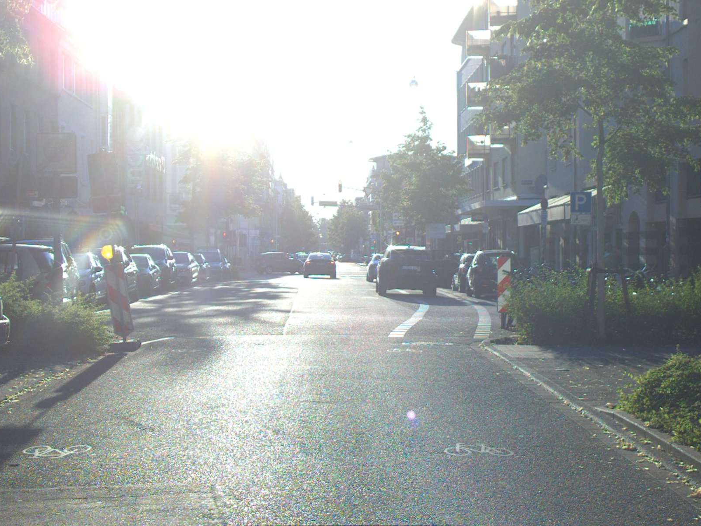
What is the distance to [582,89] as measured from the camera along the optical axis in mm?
21674

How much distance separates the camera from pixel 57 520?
8.44 meters

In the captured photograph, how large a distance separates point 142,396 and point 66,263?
740cm

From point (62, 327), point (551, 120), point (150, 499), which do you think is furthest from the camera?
point (551, 120)

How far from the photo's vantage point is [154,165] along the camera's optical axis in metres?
76.6

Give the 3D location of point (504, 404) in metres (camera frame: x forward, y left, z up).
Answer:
(14.34, -1.47, -1.34)

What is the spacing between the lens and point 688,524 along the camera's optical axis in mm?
8447

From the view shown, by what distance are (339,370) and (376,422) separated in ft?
17.0

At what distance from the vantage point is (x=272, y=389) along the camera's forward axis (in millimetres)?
15500

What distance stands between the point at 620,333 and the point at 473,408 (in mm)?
10185

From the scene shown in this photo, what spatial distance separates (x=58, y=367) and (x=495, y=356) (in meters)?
5.96

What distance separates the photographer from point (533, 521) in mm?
8348

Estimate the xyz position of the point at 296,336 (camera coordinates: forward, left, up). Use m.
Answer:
(23.96, 0.86, -1.17)

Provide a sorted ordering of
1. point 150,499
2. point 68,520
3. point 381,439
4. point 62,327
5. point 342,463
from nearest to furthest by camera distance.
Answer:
point 68,520 → point 150,499 → point 342,463 → point 381,439 → point 62,327

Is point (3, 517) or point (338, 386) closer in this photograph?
point (3, 517)

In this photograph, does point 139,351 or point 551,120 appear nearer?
point 139,351

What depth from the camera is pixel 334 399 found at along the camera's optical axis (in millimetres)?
14630

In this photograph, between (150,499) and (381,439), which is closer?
(150,499)

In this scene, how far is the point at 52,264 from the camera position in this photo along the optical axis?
25416 millimetres

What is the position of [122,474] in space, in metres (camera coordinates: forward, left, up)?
(10.02, 1.52, -1.40)

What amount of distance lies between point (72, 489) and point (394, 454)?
2.48m

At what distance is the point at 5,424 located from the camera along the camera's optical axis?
13.0 meters

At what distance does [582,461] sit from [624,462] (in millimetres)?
308
